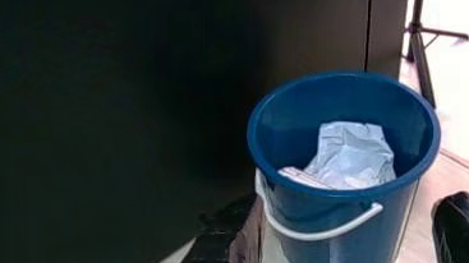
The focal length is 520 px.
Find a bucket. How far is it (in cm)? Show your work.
Pixel: (340, 235)
Edge pixels: (247, 138), (410, 202)
Size in the image = √((410 - 247)² + (202 - 138)²) = 175 px
True size ≈ 25.3 cm
Distance from the camera = focal length × true size / size in the image = 520 × 25.3 / 175 = 75.2 cm
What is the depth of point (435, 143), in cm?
74.0
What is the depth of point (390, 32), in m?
1.154
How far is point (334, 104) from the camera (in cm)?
91.7
